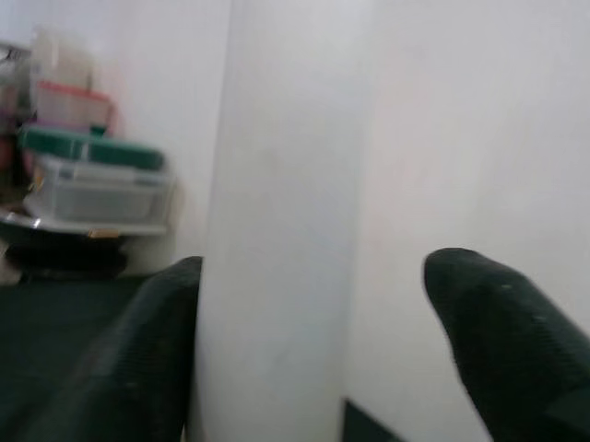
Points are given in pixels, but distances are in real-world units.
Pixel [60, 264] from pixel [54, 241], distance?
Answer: The segment joining pixel [60, 264] and pixel [54, 241] has a length of 6.6 centimeters.
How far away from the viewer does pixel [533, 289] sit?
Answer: The camera sees pixel [533, 289] at a depth of 7.1 centimeters.
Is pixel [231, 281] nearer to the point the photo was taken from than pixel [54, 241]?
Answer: yes
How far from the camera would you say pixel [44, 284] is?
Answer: From where the picture was taken, pixel [44, 284] is about 76.7 centimeters away.
